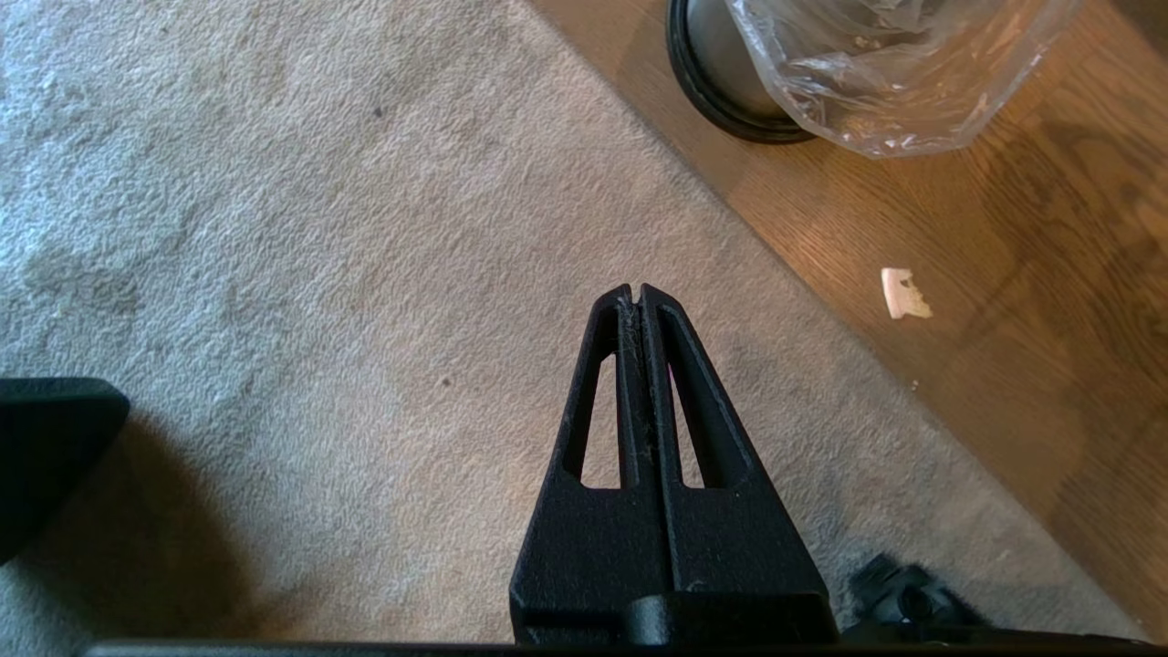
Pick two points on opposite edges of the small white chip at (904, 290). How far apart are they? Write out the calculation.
Real size ≈ 5.1 cm
Edges: (898, 268), (911, 315)
Size in pixels = √((911 - 898)² + (315 - 268)²) = 49 px
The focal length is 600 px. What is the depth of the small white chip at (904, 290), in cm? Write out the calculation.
Distance = focal length · real size / size in pixels = 600 · 5.1 / 49 = 62.4 cm
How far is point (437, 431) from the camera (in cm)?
61.9
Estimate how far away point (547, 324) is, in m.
0.614
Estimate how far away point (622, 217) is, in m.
0.608
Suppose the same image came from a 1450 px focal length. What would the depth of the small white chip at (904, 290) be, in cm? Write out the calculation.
Distance = focal length · real size / size in pixels = 1450 · 5.1 / 49 = 150.9 cm
